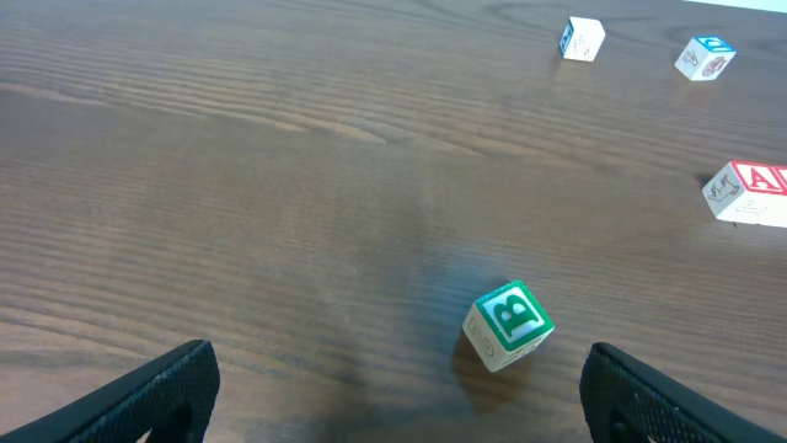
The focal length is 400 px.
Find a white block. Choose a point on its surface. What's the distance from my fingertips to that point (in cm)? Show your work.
Where the fingertips would meet: pixel (393, 362), depth ≈ 9.5 cm
White block: pixel (583, 35), depth ≈ 37.9 cm
Ahead = object depth - fingertip depth = 37.9 - 9.5 = 28.4 cm
Right of the fingertips ≈ 17.9 cm
Down from the fingertips ≈ -21.2 cm
Total distance = √(ahead² + right² + down²) = √(28.4² + 17.9² + (-21.2)²) = 39.7 cm
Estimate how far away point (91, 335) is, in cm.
20.1
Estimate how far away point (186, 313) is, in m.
0.212
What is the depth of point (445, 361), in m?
0.207
